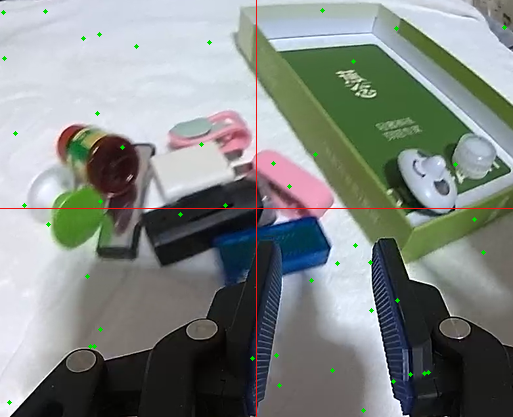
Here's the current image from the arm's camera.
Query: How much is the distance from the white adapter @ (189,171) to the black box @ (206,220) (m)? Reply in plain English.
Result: My estimate is 0.034 meters.
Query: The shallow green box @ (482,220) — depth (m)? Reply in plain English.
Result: Looks like 0.201 meters.
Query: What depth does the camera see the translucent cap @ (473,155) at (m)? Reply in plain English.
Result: 0.226 meters from the camera.
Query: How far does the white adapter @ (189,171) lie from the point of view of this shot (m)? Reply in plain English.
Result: Depth: 0.211 meters.
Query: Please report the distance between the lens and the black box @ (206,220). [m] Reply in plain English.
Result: I'd estimate 0.191 meters.
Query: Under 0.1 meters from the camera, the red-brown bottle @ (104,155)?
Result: No.
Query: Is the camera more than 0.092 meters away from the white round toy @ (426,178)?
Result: Yes.
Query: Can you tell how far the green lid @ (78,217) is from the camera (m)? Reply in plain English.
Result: 0.188 meters from the camera.
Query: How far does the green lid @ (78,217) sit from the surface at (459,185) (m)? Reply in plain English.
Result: They're about 0.220 meters apart.
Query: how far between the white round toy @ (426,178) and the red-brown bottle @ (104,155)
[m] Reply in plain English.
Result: The distance is about 0.169 meters.
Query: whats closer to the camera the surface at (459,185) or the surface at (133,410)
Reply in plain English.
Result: That's the surface at (133,410).
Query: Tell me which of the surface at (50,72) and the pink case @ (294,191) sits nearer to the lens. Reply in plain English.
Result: That would be the pink case @ (294,191).
